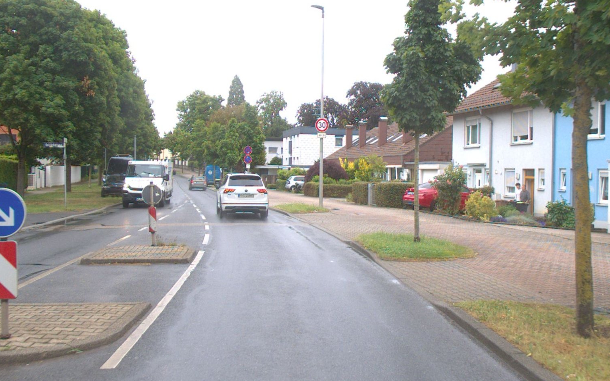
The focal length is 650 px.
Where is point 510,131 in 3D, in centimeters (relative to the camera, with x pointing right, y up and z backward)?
(999, 274, -3134)

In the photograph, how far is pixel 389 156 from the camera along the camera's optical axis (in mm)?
48378

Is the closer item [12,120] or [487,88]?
[12,120]

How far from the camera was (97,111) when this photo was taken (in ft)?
106

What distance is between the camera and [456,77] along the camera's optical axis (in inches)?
591

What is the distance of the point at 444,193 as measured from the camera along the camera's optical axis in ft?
89.5

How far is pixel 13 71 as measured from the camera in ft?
97.7

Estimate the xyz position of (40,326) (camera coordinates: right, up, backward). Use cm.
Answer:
(-260, -128, -651)

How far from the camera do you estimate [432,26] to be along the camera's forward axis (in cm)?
1463

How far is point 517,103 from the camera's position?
7.34 metres

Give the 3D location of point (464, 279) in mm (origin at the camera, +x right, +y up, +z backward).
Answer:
(2611, -1383, -10612)

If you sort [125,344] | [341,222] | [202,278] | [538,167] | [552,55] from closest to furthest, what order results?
[125,344], [552,55], [202,278], [341,222], [538,167]

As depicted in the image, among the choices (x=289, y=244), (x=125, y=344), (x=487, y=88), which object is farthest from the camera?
(x=487, y=88)

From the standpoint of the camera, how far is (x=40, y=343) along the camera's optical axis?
5869mm

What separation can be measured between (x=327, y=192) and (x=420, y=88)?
32022 millimetres

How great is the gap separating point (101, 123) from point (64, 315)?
96.4 feet

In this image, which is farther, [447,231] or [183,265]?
[447,231]

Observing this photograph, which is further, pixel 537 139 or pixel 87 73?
pixel 87 73

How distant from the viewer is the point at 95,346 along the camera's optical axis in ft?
19.5

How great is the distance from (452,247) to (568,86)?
749 cm

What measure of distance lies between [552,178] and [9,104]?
26.7 m

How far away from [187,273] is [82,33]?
957 inches

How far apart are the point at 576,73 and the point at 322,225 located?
48.9 ft
